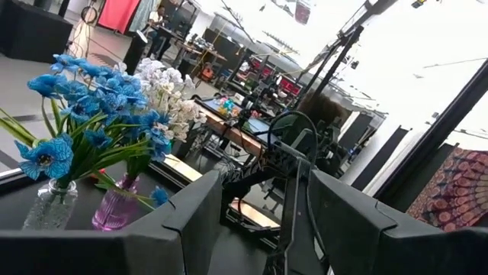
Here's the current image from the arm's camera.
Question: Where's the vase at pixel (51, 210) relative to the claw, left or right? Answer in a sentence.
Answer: In the photo, the vase at pixel (51, 210) is found to the left of the gripper.

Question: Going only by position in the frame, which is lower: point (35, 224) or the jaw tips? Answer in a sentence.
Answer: In the frame, point (35, 224) appears lower than the jaw tips.

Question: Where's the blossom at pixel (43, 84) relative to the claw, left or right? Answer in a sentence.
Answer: In the photo, the blossom at pixel (43, 84) is found to the left of the gripper.

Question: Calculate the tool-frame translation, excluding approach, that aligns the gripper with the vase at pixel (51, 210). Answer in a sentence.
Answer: The sideways and vertical offset from the gripper's axis to the vase at pixel (51, 210) is 301mm left and 169mm down.

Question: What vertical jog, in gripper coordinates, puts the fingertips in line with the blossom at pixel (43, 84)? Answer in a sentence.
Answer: For the arm to point straight at the blossom at pixel (43, 84), its up/down shift in the gripper frame is 21mm up.

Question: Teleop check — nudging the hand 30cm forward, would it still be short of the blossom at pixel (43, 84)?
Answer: no

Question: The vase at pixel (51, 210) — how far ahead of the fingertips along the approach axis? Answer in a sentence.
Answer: In the gripper's forward direction, the gap from the tips to the vase at pixel (51, 210) measures 209mm.

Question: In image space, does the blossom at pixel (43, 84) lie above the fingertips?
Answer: Yes.

